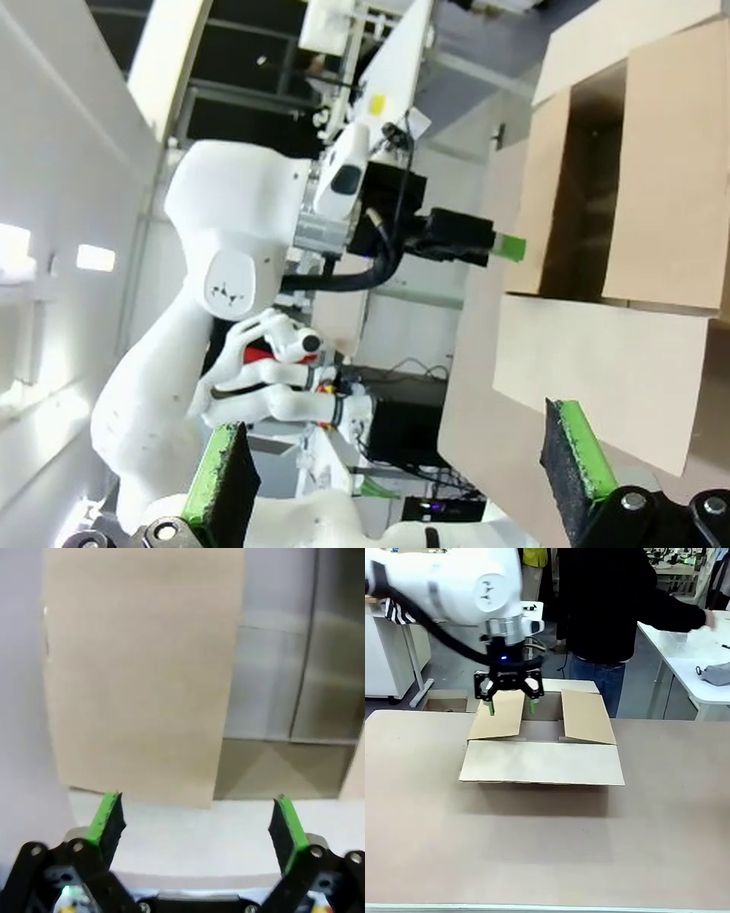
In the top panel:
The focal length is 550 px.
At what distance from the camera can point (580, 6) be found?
2286 mm

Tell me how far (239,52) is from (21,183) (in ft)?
14.030

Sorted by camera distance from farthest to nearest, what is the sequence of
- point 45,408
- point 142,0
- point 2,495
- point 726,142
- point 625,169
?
point 142,0 > point 45,408 > point 2,495 > point 625,169 > point 726,142

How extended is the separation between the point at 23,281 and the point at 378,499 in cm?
248.4

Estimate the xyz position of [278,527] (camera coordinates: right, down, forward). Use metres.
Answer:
(-0.141, 0.409, 0.819)

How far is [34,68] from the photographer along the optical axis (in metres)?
2.435

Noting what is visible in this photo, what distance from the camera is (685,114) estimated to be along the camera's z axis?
0.390 m

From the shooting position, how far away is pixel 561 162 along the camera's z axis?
577mm

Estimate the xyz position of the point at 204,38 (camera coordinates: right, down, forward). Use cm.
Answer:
(-196.2, -290.5, 616.5)

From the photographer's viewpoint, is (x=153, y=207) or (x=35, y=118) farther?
(x=153, y=207)

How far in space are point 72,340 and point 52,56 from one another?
2222 millimetres

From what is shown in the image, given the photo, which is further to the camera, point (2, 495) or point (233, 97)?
point (233, 97)

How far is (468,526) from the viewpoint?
0.908m

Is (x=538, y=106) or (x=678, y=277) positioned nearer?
(x=678, y=277)

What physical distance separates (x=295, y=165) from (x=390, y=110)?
1.686 metres

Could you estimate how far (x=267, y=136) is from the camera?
21.278 feet

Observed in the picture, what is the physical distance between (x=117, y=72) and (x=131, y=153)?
1140mm

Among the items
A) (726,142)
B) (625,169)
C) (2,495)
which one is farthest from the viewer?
(2,495)

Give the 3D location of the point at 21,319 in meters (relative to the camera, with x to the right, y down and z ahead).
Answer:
(-2.061, 0.249, 2.862)

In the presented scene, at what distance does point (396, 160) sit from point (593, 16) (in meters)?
0.318

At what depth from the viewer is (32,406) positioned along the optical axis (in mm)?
3110

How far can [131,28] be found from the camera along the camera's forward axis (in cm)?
589.5

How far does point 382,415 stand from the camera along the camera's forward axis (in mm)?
1940
